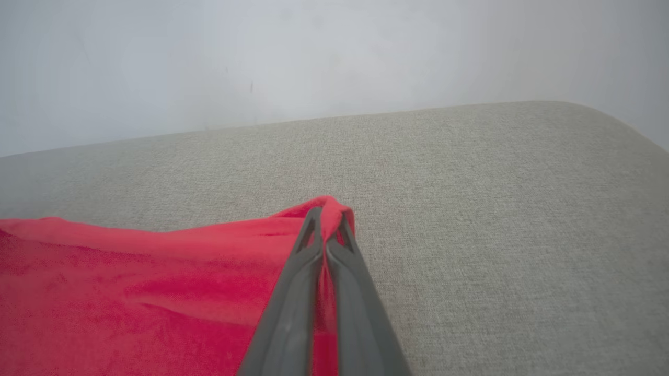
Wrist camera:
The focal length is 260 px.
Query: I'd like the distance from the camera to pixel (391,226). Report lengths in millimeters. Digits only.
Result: 178
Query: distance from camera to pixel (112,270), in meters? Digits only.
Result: 0.172
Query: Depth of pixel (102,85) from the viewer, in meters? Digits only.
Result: 0.449
